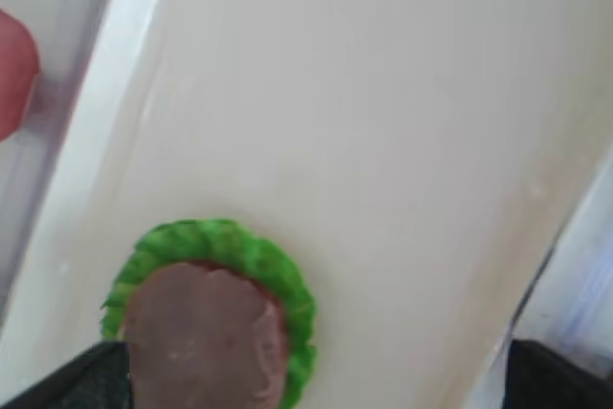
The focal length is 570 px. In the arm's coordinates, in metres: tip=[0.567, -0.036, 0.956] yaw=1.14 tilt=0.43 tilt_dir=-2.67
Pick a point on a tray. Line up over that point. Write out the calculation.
Tray: at (409, 233)
Spot straight below the gripper: (430, 277)
Gap right in the image ≈ -0.011 m
Gap up in the image ≈ 0.021 m
Image right, in the arm's axes = (cos(yaw), sin(yaw)) = (cos(1.14), sin(1.14)) = (0.418, 0.909)
Image up, in the arm's axes = (-sin(yaw), cos(yaw)) = (-0.909, 0.418)
Move = gap right × image right + gap up × image up = -0.011 × (0.418, 0.909) + 0.021 × (-0.909, 0.418) = (-0.024, -0.001) m
New position = tip + move = (0.567, -0.036) + (-0.024, -0.001) = (0.543, -0.037) m
Length of the move = √((-0.024)² + (-0.001)²) = 0.024 m
Lined up before moving (within 0.02 m)? 0.024 ≥ 0.02, so no
